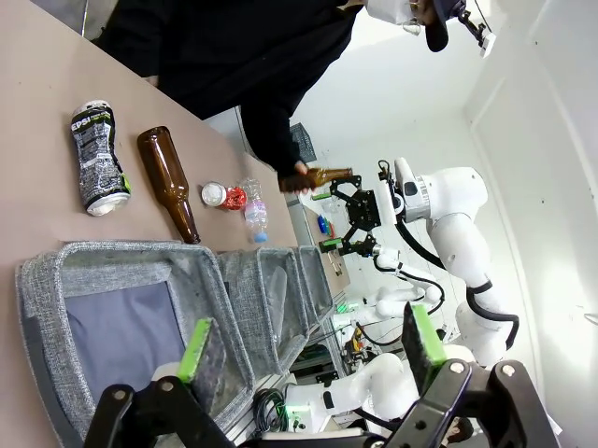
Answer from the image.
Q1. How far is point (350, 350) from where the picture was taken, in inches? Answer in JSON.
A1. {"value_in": 87.4}

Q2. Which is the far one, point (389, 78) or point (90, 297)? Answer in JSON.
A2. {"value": "point (389, 78)"}

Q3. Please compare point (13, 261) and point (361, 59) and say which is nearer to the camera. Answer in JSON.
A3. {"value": "point (13, 261)"}

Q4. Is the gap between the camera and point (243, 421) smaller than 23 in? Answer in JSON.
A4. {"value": false}

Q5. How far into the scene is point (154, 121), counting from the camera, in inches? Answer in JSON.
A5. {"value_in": 21.5}

